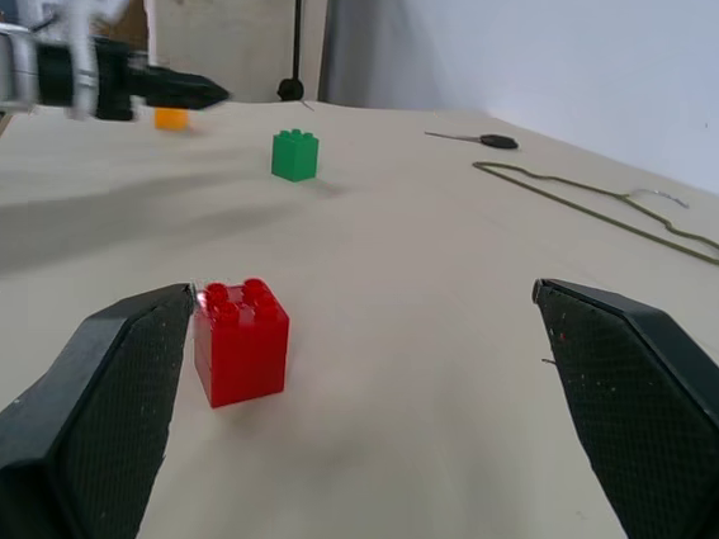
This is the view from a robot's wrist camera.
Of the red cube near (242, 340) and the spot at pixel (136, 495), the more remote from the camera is the red cube near (242, 340).
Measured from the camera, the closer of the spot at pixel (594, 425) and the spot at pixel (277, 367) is the spot at pixel (594, 425).
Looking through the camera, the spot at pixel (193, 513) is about 6.2 inches away.
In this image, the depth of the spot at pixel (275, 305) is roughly 7.8 inches.
